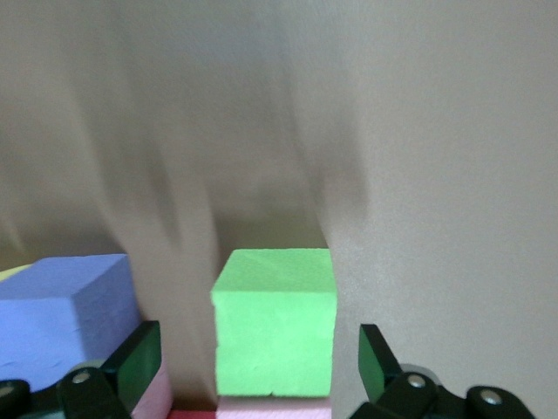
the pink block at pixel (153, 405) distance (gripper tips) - 11.3 centimetres
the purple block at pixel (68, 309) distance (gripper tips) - 9.9 centimetres
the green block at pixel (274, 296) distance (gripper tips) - 2.9 centimetres
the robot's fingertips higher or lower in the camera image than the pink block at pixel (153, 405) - higher
